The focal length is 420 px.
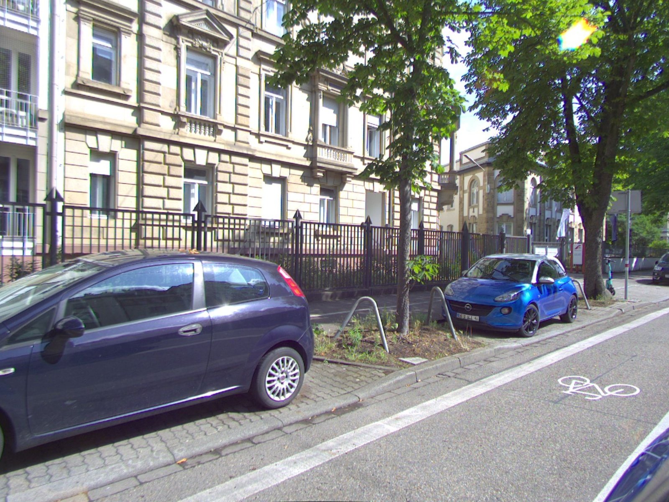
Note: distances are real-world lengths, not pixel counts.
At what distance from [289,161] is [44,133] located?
842 centimetres

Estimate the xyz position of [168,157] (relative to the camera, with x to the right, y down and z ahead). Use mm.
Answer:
(-5523, -2988, 13629)

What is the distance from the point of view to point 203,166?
48.5 feet

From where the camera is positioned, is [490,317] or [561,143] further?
[561,143]

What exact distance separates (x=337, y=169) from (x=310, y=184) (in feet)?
5.16

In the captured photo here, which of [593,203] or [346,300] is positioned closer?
[346,300]

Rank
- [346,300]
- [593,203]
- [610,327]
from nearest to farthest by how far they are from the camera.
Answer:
[610,327], [346,300], [593,203]

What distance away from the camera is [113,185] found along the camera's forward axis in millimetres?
12910

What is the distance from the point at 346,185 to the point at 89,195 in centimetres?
1055

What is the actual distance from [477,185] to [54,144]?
30.7 meters

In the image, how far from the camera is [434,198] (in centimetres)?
2378

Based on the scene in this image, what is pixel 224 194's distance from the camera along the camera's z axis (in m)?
15.0

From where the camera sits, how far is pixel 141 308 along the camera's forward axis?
4.24 meters

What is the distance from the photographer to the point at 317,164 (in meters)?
17.7

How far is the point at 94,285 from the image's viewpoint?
3141 mm

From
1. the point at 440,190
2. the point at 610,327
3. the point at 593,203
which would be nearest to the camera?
the point at 610,327

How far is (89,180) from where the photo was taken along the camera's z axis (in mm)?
13376

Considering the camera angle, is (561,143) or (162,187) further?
(561,143)

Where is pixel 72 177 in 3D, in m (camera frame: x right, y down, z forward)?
(-7.69, -2.07, 11.93)

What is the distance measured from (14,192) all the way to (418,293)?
12096 millimetres

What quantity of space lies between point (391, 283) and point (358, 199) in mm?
8012

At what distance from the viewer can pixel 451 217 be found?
38503mm

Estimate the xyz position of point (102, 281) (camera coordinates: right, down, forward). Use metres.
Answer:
(-1.76, 0.22, 3.09)
